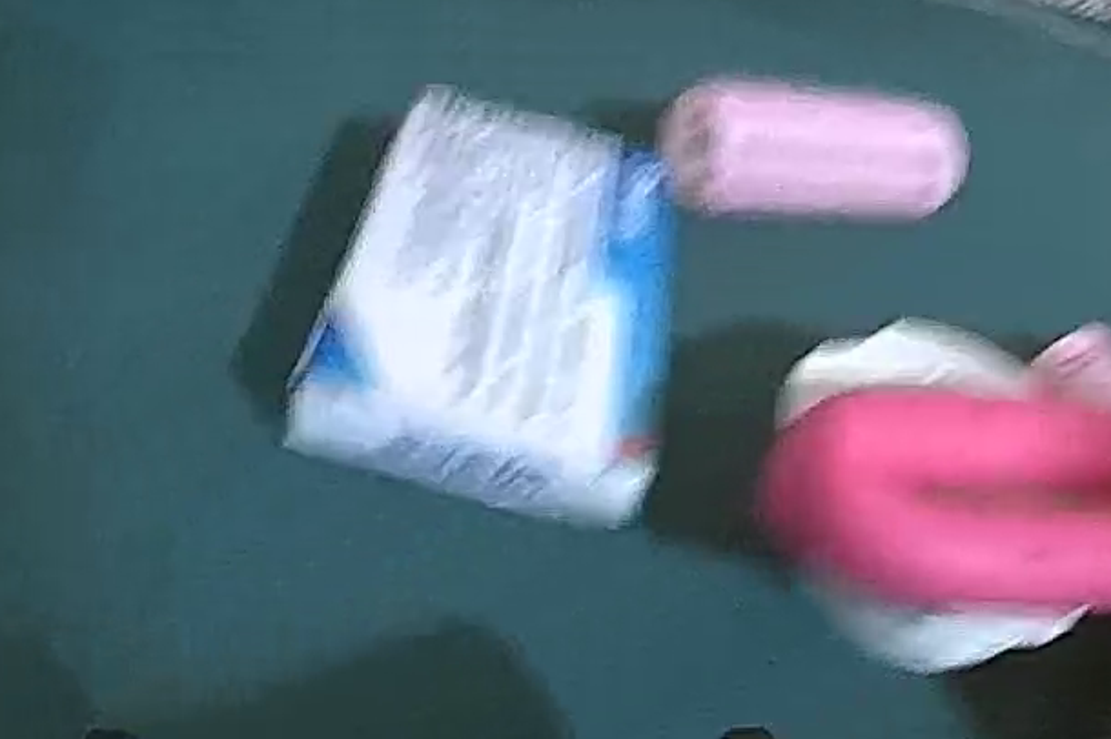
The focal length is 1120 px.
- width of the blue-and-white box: 56 mm.
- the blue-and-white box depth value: 177 mm.
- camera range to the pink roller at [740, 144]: 223 mm.
